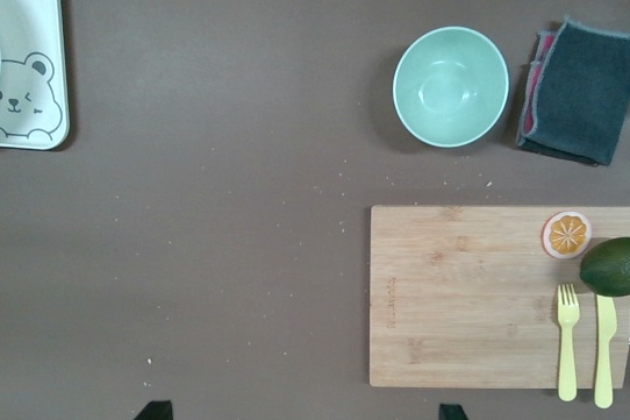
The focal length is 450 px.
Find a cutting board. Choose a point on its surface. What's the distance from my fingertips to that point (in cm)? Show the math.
Where the fingertips would meet: pixel (310, 414), depth ≈ 16.4 cm
Cutting board: pixel (465, 278), depth ≈ 55.2 cm
Ahead = object depth − fingertip depth = 55.2 − 16.4 = 38.8 cm
Right of the fingertips ≈ 16.5 cm
Down from the fingertips ≈ -2.6 cm
Straight-line distance = √(ahead² + right² + down²) = √(38.8² + 16.5² + (-2.6)²) = 42.2 cm
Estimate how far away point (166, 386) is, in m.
0.624
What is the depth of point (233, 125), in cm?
53.7
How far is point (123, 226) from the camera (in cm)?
57.2
